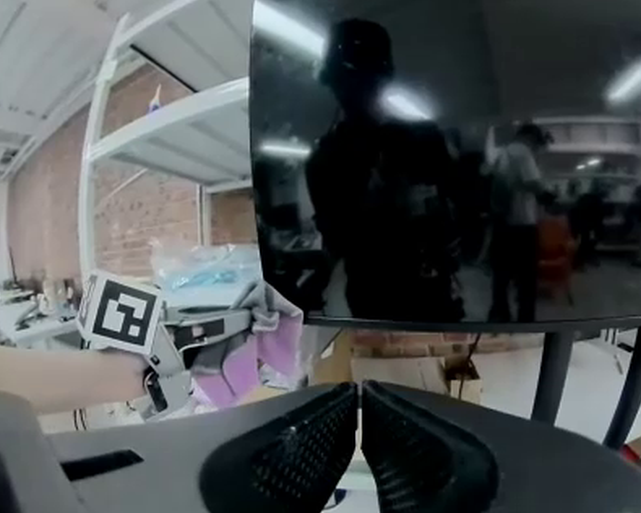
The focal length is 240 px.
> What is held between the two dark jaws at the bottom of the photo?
Nothing, they are closed and empty.
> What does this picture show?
A gripper's dark jaws point toward a large black screen, while an arm at the left wears a device with a square marker and holds a grey and pinkish-purple cloth near white shelving.
> what depth is the TV at pixel column 518, row 104 at
[millimetres] Just the number.
191
> So how far away from us is point column 333, row 286 in this picture? [millimetres] Just the number.
327
> Who's farther from the camera here, point column 544, row 228 or point column 275, row 138?
point column 275, row 138
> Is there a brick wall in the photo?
Yes, a brick wall can be seen behind the shelves.
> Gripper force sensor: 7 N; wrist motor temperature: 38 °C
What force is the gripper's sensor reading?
The gripper force sensor reads 7 N.
